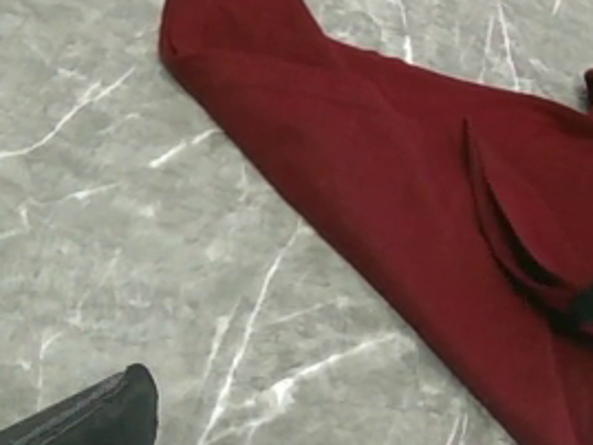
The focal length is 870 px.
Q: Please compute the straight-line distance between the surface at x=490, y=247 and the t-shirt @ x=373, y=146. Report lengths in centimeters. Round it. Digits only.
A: 10
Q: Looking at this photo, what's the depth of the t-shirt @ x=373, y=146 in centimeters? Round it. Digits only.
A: 52
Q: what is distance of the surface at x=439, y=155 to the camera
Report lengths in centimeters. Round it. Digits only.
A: 55
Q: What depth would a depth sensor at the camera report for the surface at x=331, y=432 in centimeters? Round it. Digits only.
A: 43
